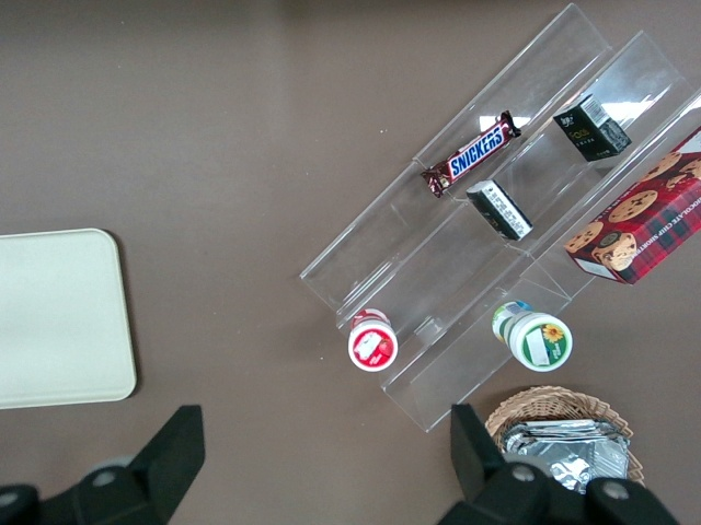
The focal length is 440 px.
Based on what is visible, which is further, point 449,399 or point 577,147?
point 449,399

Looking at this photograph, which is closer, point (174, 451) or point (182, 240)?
point (174, 451)

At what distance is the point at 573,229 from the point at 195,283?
0.489 metres

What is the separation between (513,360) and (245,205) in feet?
1.427

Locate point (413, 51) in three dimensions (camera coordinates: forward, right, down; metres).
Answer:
(0.582, 0.075, -0.277)

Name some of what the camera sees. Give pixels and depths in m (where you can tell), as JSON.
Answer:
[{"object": "chocolate bar", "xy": [472, 154], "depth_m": 0.519}, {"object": "small black box", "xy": [593, 129], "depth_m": 0.451}, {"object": "clear stepped stand", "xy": [460, 253]}]

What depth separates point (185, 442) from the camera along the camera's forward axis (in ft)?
0.410

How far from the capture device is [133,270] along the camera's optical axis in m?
0.615

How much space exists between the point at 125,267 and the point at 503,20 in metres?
0.614

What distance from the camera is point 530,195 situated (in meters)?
0.597

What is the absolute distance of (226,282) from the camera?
0.615 meters

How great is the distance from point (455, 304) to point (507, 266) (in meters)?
0.102

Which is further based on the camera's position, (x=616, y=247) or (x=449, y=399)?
(x=449, y=399)

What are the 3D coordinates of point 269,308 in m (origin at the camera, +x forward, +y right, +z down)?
(0.618, -0.124, 0.071)

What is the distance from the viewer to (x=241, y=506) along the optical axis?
653 mm

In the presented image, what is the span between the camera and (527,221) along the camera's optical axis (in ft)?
1.520

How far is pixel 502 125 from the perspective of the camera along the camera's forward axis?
1.690 feet

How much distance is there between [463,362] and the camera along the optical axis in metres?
0.547
